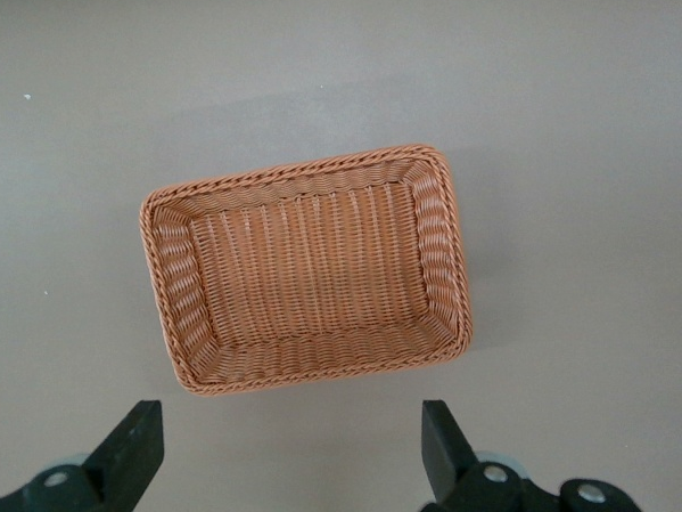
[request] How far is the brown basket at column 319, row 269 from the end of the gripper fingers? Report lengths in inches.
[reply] About 14.9 inches.
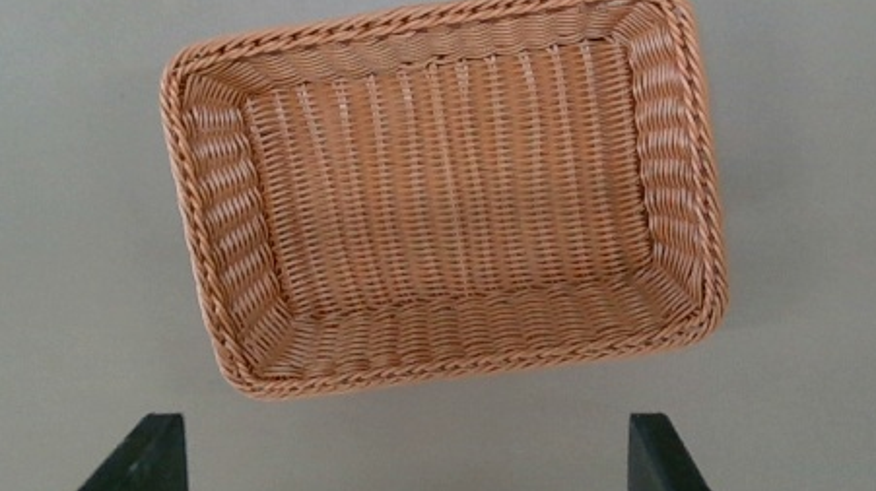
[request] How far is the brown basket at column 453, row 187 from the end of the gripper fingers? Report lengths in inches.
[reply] About 14.9 inches.
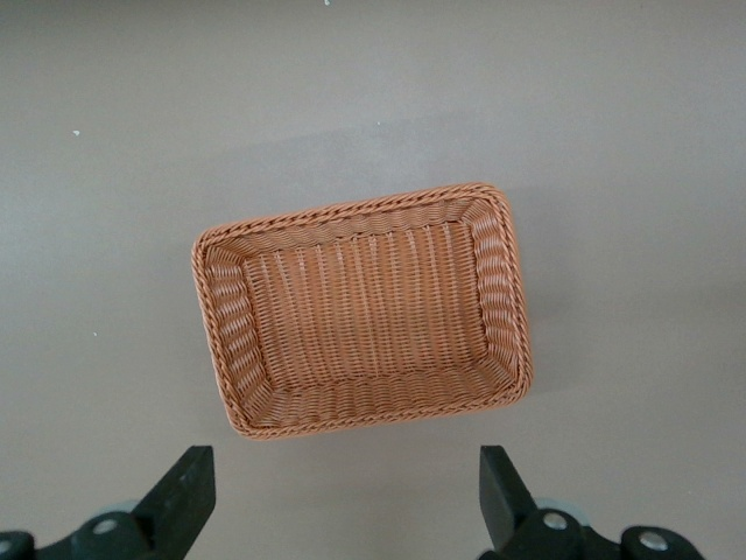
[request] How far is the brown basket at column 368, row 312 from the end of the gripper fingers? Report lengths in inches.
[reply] About 14.9 inches.
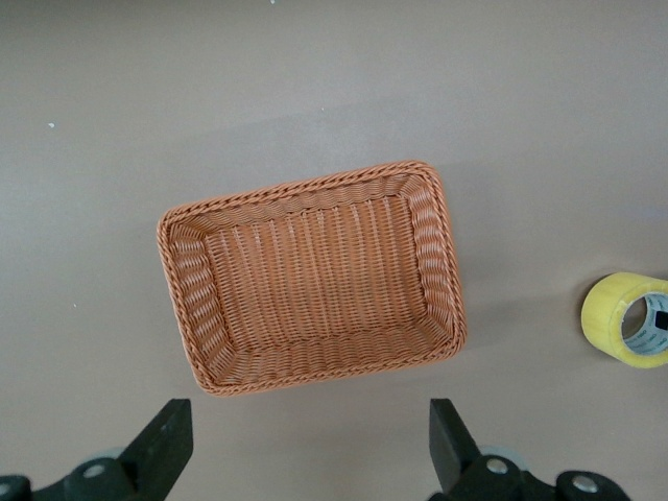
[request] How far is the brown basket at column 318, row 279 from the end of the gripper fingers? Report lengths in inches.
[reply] About 14.9 inches.
